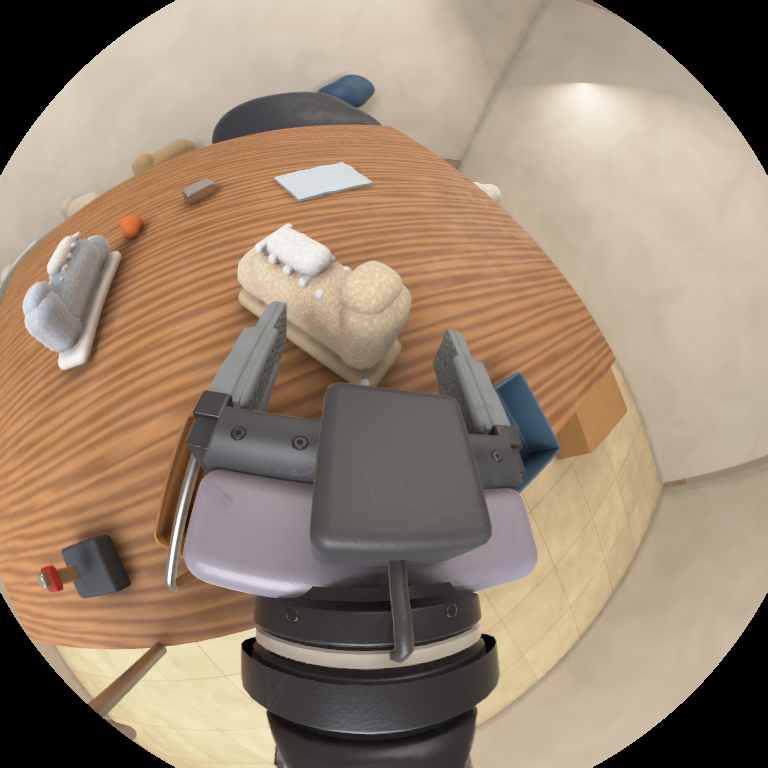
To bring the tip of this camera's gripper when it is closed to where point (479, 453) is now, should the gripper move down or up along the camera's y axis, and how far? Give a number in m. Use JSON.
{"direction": "down", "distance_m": 0.052}

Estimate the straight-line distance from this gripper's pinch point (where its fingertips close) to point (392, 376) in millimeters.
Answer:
96

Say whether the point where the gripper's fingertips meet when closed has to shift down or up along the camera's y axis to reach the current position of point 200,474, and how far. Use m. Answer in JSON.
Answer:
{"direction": "down", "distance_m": 0.105}

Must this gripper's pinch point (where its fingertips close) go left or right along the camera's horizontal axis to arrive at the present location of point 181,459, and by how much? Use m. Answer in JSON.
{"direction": "left", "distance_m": 0.129}

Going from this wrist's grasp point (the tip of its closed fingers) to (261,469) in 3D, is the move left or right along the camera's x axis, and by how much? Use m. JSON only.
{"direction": "left", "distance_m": 0.019}

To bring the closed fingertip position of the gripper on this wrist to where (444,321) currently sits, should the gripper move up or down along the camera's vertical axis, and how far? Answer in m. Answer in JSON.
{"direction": "up", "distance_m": 0.040}

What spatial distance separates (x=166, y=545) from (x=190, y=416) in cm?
9.3

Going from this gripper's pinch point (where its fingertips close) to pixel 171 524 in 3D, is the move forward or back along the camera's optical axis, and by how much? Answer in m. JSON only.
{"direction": "back", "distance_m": 0.027}

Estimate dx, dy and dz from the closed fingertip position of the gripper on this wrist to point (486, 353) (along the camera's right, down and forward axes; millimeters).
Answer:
(128, -4, 128)

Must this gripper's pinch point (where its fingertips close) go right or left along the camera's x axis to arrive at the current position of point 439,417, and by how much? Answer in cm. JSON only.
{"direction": "right", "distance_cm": 2.3}

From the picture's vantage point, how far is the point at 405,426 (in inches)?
2.01

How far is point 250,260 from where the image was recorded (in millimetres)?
186

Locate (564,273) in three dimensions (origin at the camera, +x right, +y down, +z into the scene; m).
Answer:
(1.454, -0.890, 1.643)

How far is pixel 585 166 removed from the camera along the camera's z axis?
997 mm

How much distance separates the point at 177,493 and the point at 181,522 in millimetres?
84

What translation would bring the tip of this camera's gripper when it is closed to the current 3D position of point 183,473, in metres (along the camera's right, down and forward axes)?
(-0.134, 0.095, -0.011)

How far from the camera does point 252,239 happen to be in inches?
10.60

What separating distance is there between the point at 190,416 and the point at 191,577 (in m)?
0.10

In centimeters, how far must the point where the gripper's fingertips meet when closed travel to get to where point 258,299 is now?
12.5

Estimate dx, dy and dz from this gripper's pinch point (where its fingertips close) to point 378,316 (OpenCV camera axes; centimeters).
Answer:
(0.8, -1.0, 0.0)
